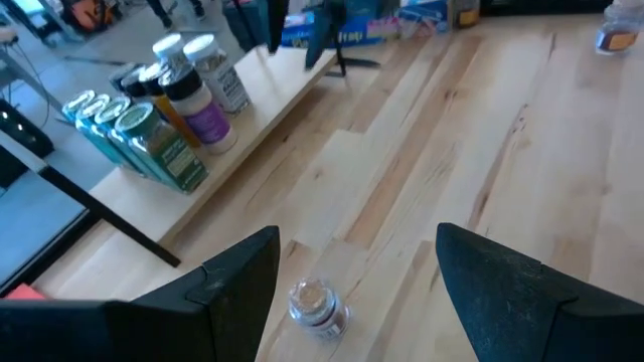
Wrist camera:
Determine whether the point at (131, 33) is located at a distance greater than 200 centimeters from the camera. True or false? true
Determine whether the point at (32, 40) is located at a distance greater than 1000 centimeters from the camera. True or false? false
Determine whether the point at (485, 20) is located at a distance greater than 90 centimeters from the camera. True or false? false
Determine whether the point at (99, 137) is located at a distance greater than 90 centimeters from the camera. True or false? false
